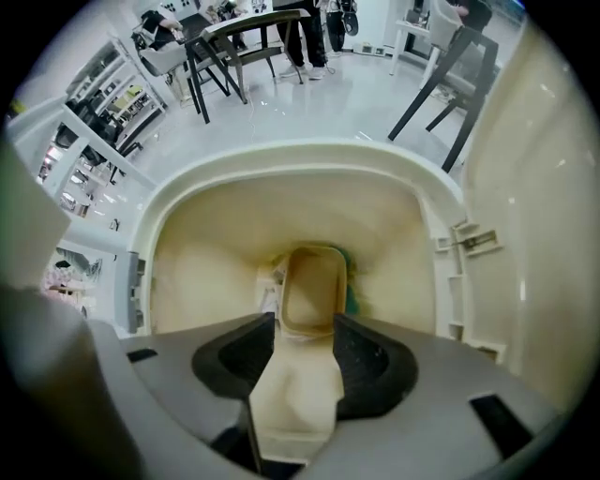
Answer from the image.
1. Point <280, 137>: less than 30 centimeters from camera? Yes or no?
No.
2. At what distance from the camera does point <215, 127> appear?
78 centimeters.
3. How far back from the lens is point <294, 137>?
66 centimeters.
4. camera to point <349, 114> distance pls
69 centimeters.
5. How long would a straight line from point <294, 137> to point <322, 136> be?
15 centimeters.
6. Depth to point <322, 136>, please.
64 centimeters.
